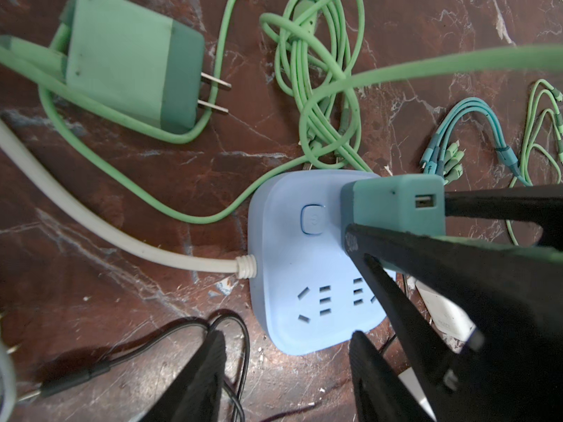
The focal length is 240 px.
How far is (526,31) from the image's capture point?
0.29m

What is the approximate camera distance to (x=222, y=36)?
13.4 centimetres

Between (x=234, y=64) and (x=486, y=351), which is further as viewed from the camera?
(x=234, y=64)

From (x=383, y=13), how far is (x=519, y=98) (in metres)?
0.25

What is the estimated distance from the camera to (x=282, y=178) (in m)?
0.13

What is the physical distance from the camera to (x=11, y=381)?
10.0 cm

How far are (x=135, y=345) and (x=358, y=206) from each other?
0.435ft

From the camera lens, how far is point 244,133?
144mm

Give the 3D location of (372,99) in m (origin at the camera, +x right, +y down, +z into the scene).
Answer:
(0.073, -0.083, 0.186)

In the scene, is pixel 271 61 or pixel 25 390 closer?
pixel 25 390

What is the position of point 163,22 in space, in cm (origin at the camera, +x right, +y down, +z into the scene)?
(-5.0, -7.5, 10.2)

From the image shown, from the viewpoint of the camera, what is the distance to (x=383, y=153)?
0.19m

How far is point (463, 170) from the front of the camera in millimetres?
244

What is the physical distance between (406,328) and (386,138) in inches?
5.82

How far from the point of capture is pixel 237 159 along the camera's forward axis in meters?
0.14

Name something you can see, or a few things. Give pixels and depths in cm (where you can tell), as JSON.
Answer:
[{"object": "teal plug", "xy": [390, 208], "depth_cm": 10.4}, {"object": "white cord", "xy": [98, 219]}]

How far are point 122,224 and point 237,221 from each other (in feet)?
0.19

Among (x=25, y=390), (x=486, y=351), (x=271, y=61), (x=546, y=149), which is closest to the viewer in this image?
(x=486, y=351)
